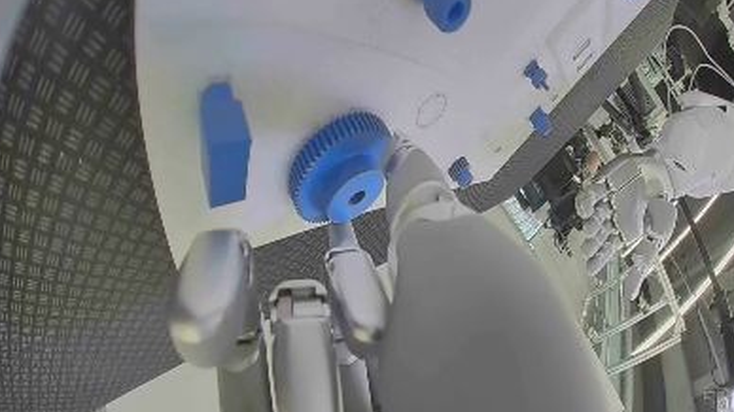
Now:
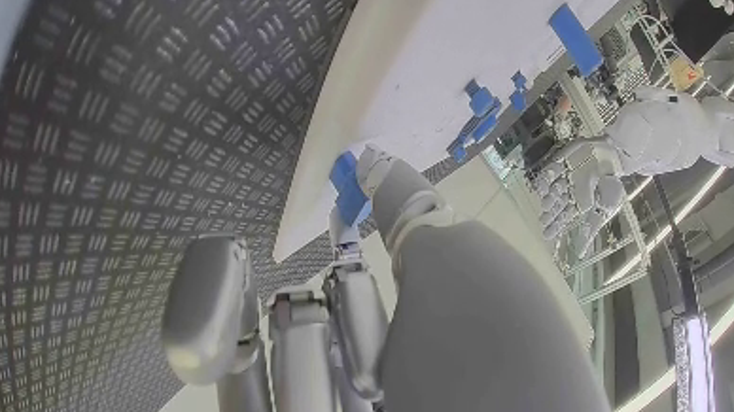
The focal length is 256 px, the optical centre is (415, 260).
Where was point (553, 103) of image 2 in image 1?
[580, 160]
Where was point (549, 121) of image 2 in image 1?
[577, 178]
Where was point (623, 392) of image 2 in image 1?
out of view
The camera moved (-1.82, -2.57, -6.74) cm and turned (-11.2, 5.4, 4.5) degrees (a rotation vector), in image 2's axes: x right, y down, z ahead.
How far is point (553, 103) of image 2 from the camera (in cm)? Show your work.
In image 1: (580, 160)
Lens distortion: too large to triangulate
Depth ≈ 172.6 cm
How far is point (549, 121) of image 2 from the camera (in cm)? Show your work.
In image 1: (577, 178)
Lens distortion: too large to triangulate
Depth ≈ 168.1 cm
